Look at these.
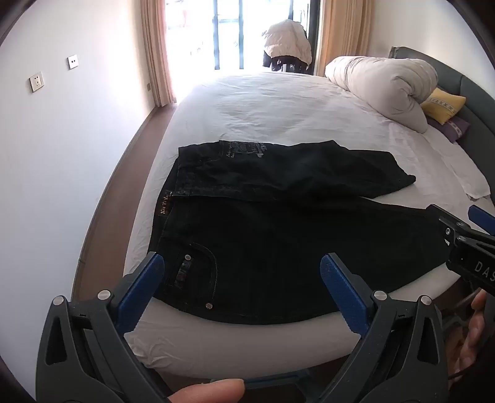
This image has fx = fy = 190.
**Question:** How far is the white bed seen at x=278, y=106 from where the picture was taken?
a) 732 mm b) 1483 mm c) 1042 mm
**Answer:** a) 732 mm

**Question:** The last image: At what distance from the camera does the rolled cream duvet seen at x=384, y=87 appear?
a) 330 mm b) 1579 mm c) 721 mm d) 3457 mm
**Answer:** c) 721 mm

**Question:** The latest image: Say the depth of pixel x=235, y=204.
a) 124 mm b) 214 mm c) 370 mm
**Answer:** c) 370 mm

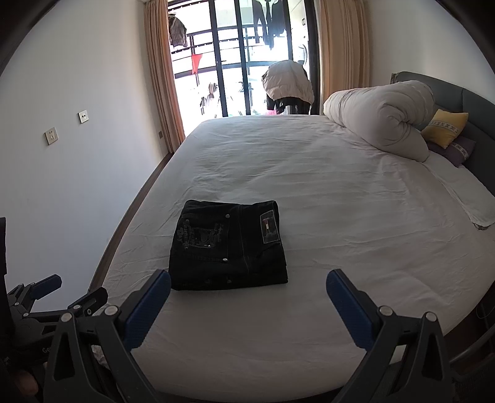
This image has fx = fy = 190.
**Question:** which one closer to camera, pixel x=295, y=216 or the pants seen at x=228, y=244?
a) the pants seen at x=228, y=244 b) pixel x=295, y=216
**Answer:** a) the pants seen at x=228, y=244

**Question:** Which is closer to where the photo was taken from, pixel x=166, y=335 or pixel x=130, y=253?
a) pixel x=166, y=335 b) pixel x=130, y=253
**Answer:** a) pixel x=166, y=335

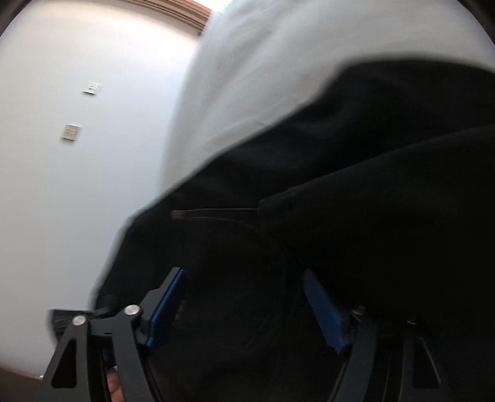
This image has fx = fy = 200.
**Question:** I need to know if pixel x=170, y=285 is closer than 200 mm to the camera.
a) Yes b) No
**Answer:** a) Yes

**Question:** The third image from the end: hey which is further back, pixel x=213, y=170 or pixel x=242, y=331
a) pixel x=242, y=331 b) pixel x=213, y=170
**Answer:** b) pixel x=213, y=170

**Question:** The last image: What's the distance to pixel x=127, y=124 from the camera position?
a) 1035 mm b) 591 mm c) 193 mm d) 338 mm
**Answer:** a) 1035 mm

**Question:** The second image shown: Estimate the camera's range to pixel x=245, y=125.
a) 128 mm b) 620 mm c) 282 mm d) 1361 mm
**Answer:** d) 1361 mm

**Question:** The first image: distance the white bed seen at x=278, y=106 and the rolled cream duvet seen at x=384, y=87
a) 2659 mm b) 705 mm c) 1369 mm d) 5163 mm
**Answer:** b) 705 mm

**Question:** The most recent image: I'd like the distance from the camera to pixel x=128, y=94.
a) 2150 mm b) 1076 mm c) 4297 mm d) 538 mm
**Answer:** b) 1076 mm

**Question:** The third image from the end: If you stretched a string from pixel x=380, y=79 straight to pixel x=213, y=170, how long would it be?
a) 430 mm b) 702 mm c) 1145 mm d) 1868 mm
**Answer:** c) 1145 mm

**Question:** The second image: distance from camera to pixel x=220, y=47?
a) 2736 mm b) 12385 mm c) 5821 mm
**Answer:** a) 2736 mm

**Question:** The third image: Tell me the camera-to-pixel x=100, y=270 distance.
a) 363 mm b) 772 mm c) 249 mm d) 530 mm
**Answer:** b) 772 mm

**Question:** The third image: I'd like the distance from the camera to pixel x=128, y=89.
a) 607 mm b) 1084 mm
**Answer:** b) 1084 mm

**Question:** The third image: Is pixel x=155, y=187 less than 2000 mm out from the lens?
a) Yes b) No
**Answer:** a) Yes

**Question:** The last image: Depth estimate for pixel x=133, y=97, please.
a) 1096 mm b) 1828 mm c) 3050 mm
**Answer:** a) 1096 mm

